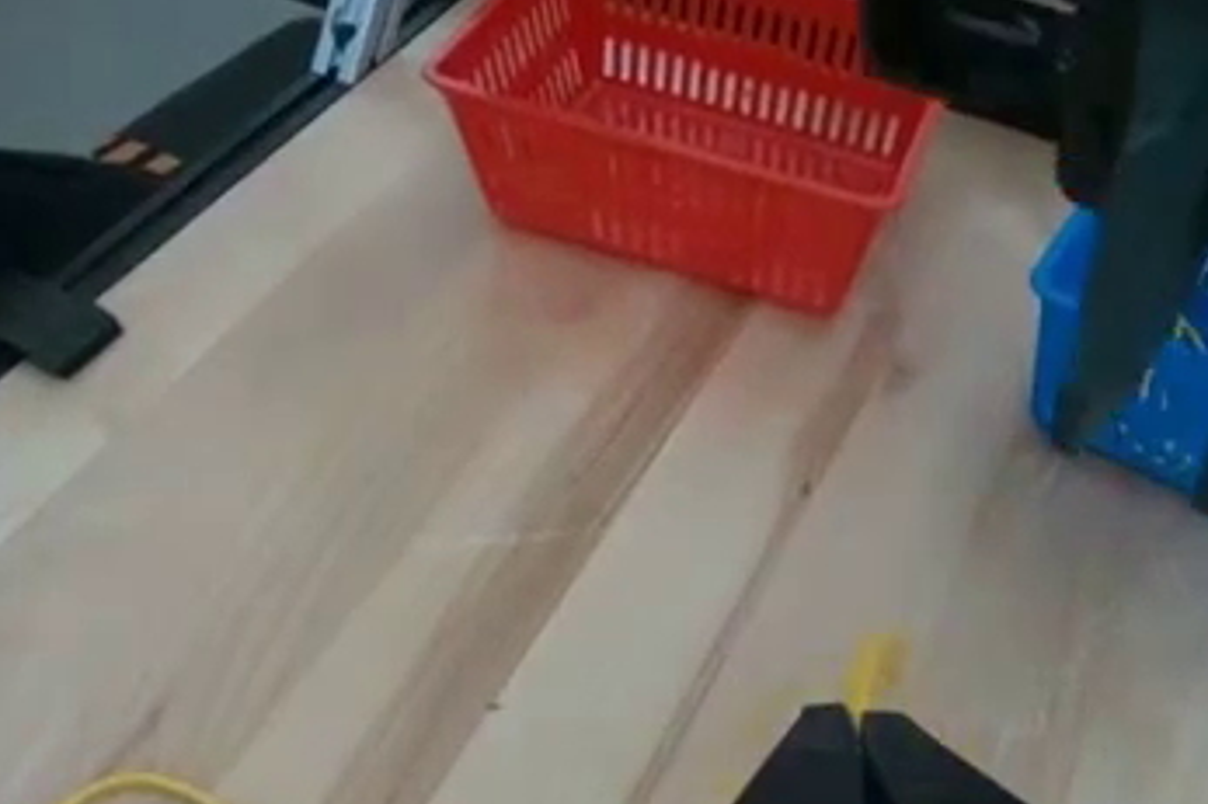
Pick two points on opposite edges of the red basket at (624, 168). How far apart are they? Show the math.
True size: about 16.8 cm
Edge pixels: (453, 41), (911, 174)
Size in pixels = sqrt((911 - 453)^2 + (174 - 41)^2) = 477 px
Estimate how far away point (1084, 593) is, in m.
0.321
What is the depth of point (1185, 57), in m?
0.144
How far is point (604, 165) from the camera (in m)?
0.345
